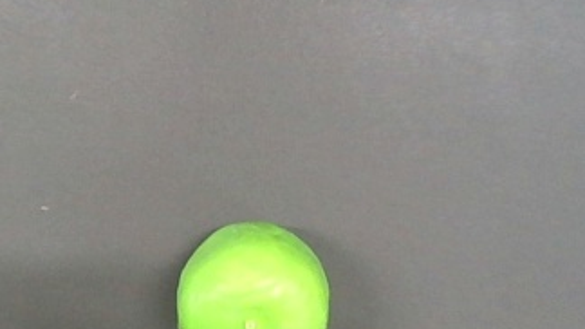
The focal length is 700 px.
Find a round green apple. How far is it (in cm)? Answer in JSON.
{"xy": [251, 288], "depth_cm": 32.0}
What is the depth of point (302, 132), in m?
0.378
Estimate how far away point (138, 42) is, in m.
0.376
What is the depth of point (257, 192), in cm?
38.2
